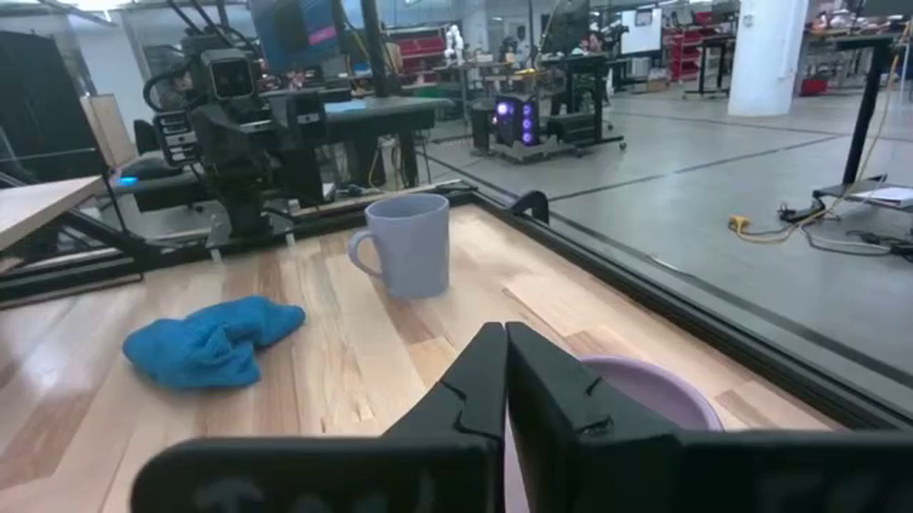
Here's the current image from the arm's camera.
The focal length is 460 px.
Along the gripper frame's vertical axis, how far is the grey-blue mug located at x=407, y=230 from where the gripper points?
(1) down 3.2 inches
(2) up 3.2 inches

1

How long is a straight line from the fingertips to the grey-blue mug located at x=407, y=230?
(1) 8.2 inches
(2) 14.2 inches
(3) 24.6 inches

2

